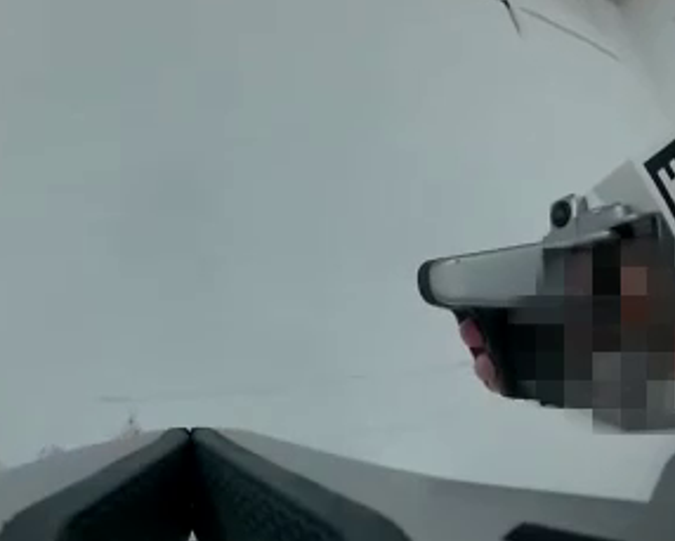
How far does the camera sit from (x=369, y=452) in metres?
0.72

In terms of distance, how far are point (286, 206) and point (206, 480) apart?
0.62 metres

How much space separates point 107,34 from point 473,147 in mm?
892

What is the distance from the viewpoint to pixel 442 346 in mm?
809

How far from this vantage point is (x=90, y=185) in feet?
1.71

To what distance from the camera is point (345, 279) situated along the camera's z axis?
72.0cm

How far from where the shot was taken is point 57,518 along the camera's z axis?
0.04m

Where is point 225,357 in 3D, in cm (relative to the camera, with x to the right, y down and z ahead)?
(-19.2, 15.9, 60.7)

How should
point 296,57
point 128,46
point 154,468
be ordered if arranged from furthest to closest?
point 296,57 > point 128,46 > point 154,468

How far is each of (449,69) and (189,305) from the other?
0.88m

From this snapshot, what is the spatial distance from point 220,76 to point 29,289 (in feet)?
1.86

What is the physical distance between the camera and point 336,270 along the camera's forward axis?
71.3cm

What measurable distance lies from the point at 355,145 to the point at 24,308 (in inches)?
28.85

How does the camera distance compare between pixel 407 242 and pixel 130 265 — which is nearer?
pixel 130 265

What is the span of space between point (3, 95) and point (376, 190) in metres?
0.81

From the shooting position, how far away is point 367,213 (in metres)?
0.75

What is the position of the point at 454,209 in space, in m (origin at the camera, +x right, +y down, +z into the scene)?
(0.271, -0.137, 0.857)

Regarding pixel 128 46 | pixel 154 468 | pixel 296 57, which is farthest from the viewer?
pixel 296 57

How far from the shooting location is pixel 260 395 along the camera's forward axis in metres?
0.63

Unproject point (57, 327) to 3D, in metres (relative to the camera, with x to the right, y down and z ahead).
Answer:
(-0.468, 0.108, 0.479)

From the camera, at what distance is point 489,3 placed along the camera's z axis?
1057mm

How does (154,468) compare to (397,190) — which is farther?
(397,190)

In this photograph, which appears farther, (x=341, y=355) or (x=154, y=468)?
(x=341, y=355)
